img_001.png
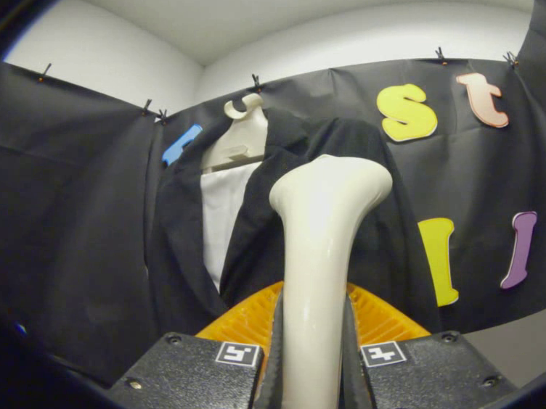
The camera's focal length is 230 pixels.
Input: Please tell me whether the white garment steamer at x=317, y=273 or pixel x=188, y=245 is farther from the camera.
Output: pixel x=188, y=245
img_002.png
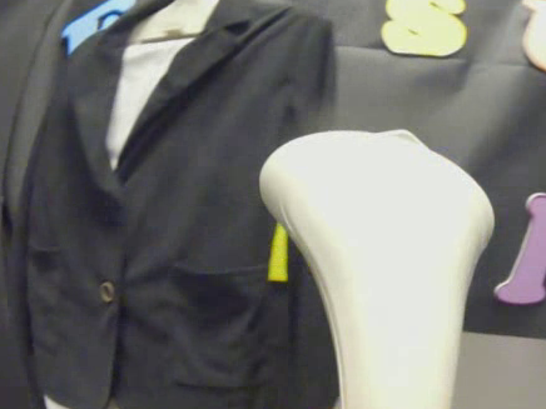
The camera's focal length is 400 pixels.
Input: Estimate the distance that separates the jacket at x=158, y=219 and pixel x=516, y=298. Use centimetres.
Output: 77.8
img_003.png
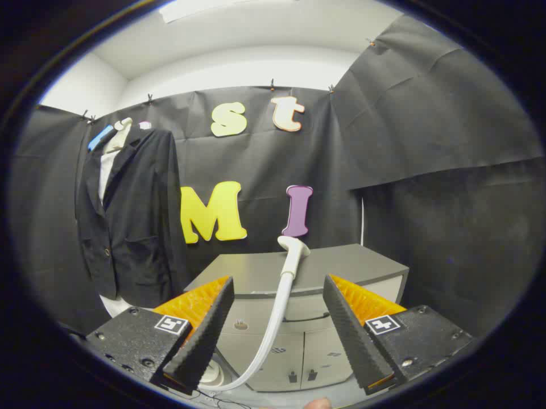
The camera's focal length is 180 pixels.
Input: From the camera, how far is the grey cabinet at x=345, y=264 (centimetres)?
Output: 46.2
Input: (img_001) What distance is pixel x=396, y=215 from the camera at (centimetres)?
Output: 22.5
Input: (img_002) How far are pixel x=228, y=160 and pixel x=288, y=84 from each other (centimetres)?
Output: 12.1
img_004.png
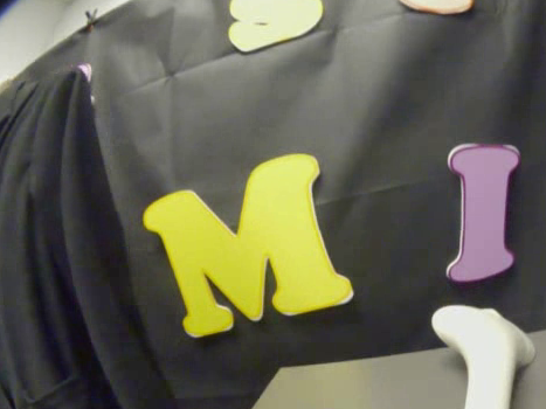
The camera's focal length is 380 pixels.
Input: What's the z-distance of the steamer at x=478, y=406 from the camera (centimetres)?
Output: 20.0
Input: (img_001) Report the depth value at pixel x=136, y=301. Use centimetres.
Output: 78.0
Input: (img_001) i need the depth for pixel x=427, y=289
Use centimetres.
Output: 18.5
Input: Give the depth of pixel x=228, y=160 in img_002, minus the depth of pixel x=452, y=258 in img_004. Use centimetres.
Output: -21.8
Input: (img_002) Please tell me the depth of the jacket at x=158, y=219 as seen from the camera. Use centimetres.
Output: 43.4
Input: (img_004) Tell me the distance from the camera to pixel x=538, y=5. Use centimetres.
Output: 54.9
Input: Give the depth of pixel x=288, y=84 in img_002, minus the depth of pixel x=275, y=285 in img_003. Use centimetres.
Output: 8.0
